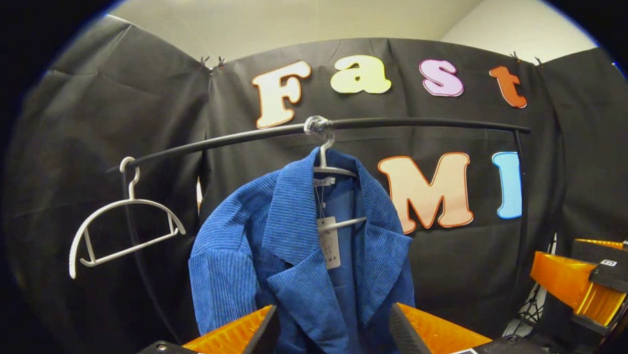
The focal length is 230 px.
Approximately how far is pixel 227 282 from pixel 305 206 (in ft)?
0.41

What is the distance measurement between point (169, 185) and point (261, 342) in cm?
76.3

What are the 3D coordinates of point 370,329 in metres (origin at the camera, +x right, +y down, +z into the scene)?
(0.103, 0.324, 0.318)

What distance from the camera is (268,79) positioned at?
2.979 ft

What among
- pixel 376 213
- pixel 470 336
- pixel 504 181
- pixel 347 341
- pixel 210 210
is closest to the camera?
pixel 470 336

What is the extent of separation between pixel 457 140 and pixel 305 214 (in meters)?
0.67

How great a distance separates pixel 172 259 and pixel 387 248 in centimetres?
73.4

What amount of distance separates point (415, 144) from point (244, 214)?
639 millimetres

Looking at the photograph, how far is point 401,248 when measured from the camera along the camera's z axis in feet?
0.98

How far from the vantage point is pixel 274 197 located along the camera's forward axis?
0.24m

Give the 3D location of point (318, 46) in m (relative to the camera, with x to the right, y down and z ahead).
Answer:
(0.006, -0.686, 0.865)

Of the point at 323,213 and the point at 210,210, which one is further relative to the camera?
the point at 210,210

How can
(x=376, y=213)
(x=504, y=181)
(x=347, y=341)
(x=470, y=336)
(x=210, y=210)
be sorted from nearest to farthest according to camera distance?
(x=470, y=336) < (x=347, y=341) < (x=376, y=213) < (x=504, y=181) < (x=210, y=210)

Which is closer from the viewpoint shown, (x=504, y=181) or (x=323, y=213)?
(x=323, y=213)

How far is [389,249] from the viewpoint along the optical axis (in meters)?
0.30

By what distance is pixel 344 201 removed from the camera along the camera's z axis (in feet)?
1.13

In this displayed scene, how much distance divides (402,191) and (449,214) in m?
0.19

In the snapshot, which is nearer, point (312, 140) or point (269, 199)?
point (269, 199)

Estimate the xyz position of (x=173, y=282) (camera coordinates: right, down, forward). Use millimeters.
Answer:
(-525, 401, 607)

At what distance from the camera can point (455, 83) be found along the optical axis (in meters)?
0.69

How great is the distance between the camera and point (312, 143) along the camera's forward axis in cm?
80.9

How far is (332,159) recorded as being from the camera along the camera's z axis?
331 millimetres

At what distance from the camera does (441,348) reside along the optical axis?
0.06 meters
